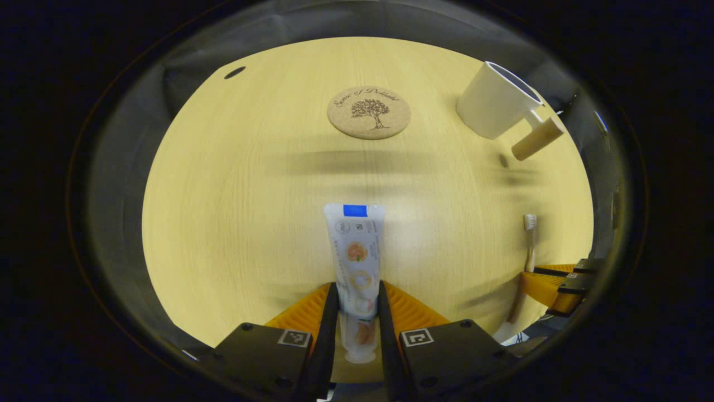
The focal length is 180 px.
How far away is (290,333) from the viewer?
6.2 centimetres

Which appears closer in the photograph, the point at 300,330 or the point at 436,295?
the point at 300,330

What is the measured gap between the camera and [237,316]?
127mm

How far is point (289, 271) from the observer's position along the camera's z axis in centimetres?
13.9

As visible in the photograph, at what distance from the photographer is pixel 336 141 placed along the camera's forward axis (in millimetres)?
160

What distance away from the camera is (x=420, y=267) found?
0.472 ft

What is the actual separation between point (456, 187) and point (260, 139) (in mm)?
210

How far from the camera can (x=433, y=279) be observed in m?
0.14

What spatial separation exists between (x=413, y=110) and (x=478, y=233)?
0.17 metres

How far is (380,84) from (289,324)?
0.928 feet

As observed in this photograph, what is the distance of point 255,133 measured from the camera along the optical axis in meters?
0.16

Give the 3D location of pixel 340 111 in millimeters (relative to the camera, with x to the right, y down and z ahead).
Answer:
(-19, -116, 167)

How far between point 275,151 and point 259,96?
4.58 inches

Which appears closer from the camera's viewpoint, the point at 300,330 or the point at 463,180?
the point at 300,330

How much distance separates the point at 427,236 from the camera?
0.487 ft

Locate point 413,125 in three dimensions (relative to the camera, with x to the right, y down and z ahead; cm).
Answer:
(6.0, -9.9, 16.7)

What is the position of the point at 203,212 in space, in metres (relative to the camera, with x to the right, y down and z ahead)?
(-0.171, 0.007, 0.144)

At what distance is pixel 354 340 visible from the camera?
0.11 meters

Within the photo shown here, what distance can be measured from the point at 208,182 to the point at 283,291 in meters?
0.16

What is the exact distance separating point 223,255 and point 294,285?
0.08m

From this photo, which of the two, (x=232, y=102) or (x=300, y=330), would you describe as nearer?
(x=300, y=330)
